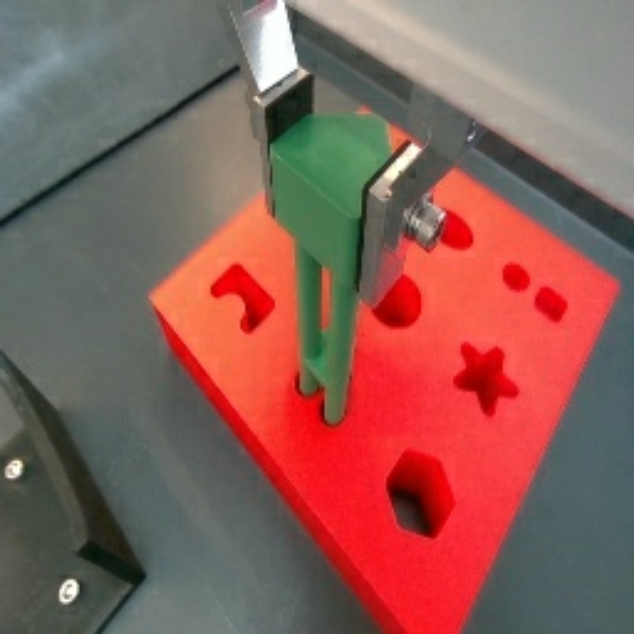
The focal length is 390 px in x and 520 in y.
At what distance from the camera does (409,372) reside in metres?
0.229

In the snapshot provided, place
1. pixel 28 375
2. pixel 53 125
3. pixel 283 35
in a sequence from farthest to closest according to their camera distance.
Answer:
pixel 53 125 → pixel 28 375 → pixel 283 35

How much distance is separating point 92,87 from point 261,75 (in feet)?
1.143

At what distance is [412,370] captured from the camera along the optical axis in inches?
9.04

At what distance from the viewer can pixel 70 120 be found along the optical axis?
0.371 metres

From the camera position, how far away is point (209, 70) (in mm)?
442

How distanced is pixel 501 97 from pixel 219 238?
230 millimetres

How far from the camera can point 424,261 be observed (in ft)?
0.877

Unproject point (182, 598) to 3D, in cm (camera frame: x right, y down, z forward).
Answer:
(-7.3, 12.1, 21.9)

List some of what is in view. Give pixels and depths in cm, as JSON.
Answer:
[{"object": "red block", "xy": [360, 486], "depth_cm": 19.9}]

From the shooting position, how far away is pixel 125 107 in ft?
1.298

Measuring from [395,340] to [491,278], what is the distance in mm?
80

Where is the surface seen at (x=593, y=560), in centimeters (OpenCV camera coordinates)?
(17.1, 11.0, 23.1)

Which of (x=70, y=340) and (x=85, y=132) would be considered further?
(x=85, y=132)

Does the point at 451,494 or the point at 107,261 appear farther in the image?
the point at 107,261

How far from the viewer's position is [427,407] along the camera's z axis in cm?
21.9

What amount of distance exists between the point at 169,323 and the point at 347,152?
0.162 metres

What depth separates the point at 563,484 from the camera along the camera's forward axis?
25.0 centimetres
